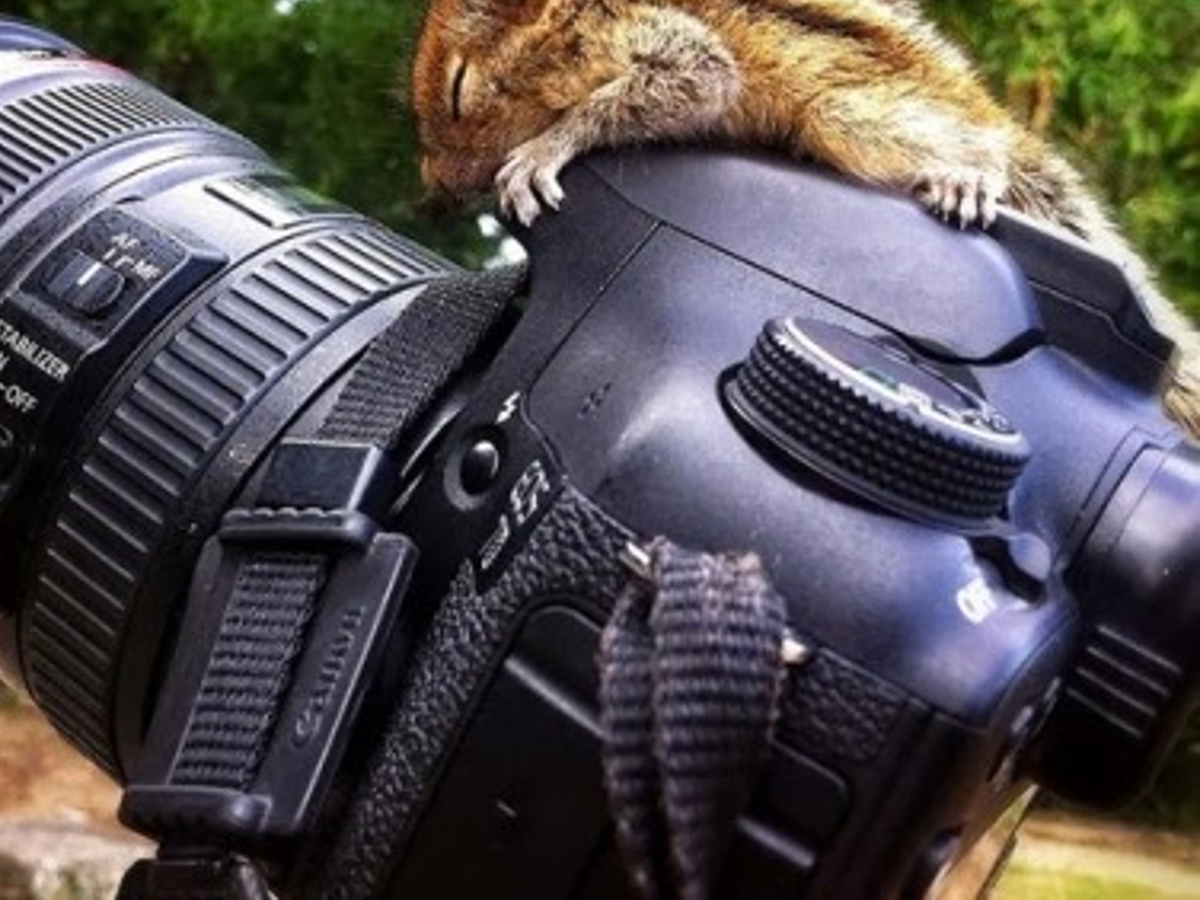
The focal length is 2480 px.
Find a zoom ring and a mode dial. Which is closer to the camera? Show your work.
Zoom ring: at (177, 461), depth ~ 31.3 cm
Mode dial: at (876, 422), depth ~ 25.1 cm
Depths: 25.1 < 31.3
Closer: mode dial
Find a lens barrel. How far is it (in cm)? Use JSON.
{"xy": [17, 343], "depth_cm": 33.1}
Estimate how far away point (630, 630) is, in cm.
25.1
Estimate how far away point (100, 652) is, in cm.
31.6
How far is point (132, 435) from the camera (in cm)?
31.8
